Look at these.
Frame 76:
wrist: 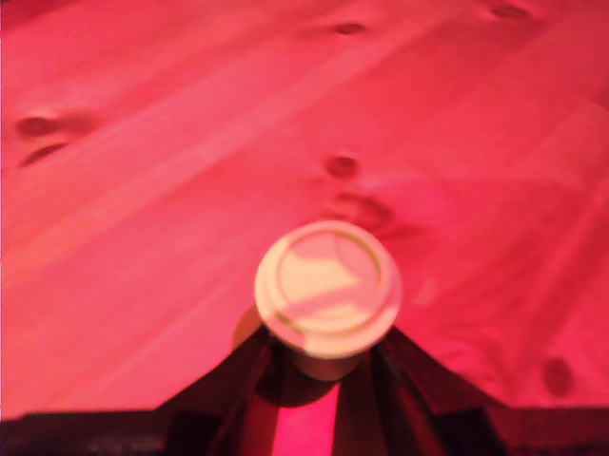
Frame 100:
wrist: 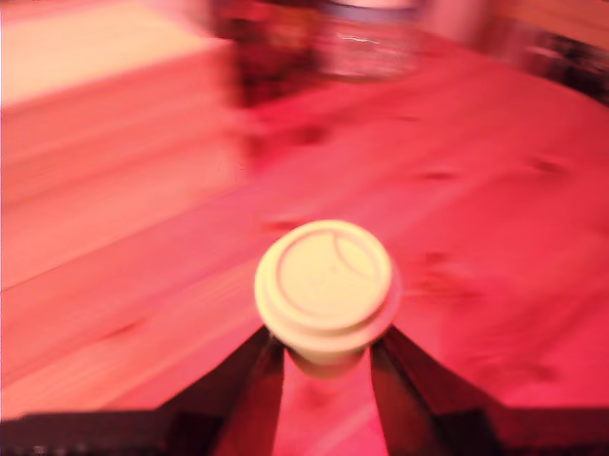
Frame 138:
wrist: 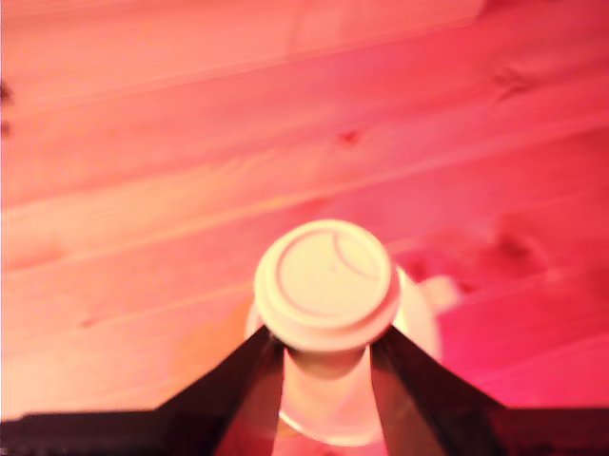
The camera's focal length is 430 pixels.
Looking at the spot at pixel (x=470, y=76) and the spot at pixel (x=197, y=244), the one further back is the spot at pixel (x=470, y=76).
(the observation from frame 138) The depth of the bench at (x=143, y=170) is 31.0 centimeters.
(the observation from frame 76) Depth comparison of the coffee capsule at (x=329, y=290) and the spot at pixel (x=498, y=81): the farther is the spot at pixel (x=498, y=81).
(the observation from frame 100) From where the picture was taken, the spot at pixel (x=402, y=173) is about 42.3 centimeters away.
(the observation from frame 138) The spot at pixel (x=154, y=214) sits 29.6 centimeters from the camera.
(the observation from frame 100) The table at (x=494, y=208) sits 38.8 centimeters from the camera.
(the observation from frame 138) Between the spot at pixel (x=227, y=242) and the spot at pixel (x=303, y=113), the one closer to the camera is the spot at pixel (x=227, y=242).
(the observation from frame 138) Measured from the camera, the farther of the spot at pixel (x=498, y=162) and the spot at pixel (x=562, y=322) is the spot at pixel (x=498, y=162).
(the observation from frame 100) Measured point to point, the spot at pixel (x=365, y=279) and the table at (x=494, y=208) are 32.5 centimeters apart.
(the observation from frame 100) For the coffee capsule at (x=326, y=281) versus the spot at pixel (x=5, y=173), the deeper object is the spot at pixel (x=5, y=173).
